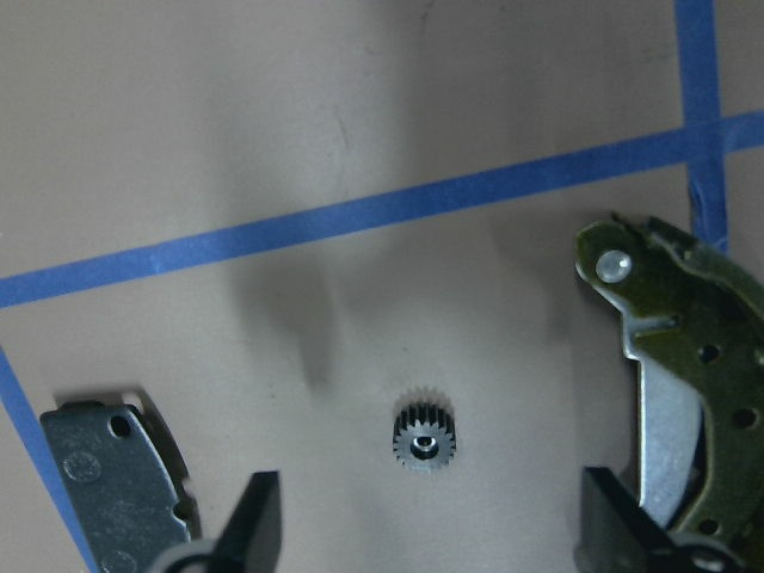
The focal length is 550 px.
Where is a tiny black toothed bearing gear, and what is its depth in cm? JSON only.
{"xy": [423, 435], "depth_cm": 18.6}
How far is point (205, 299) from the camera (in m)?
0.184
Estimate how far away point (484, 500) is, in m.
0.205
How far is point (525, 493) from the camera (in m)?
0.203
